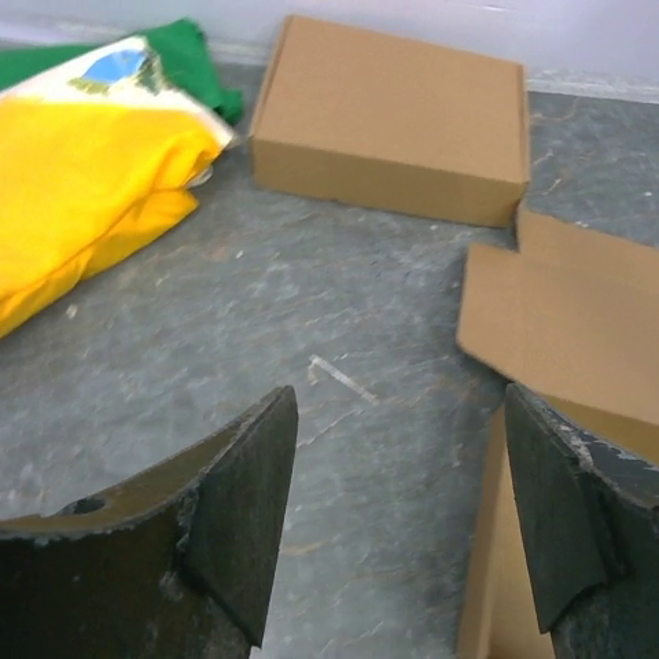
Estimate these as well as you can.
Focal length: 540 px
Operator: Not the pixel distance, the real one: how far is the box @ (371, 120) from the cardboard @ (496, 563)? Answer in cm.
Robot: Approx. 39.7 cm
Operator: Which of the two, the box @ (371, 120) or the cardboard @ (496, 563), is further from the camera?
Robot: The box
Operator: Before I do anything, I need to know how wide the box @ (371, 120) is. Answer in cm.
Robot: Approx. 26.2 cm
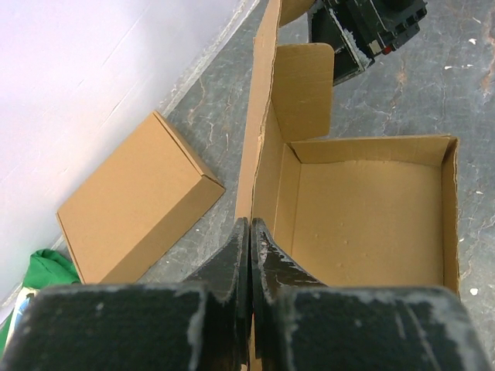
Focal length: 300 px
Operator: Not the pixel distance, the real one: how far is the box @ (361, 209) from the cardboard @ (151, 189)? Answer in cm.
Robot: Approx. 30.6 cm
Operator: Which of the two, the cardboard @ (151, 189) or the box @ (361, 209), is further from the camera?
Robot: The cardboard
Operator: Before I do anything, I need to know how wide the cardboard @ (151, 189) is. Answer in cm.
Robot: Approx. 26.4 cm
